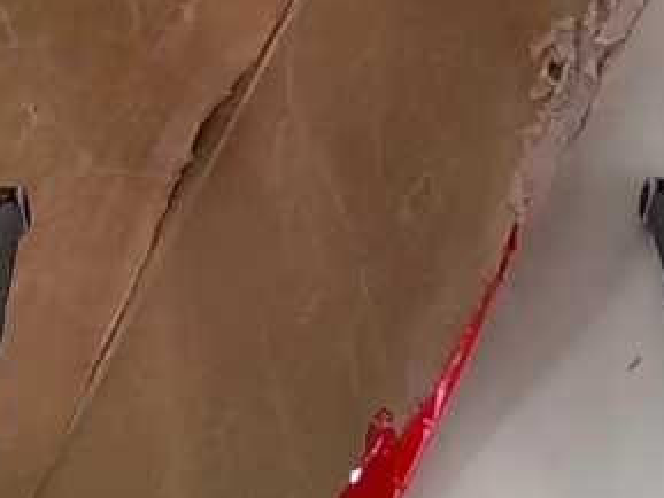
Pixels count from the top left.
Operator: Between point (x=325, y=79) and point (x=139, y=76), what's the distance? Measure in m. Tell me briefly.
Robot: Looks like 0.027 m.
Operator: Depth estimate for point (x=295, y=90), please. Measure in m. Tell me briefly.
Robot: The camera is 0.135 m from point (x=295, y=90).
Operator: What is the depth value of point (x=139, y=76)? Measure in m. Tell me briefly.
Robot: It's 0.128 m away.
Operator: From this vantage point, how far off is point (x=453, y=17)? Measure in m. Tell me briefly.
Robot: About 0.113 m from the camera.
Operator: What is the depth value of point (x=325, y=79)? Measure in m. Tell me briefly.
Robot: 0.131 m.
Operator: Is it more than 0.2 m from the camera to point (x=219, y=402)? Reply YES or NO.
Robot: NO
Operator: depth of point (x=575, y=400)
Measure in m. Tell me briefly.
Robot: 0.107 m.
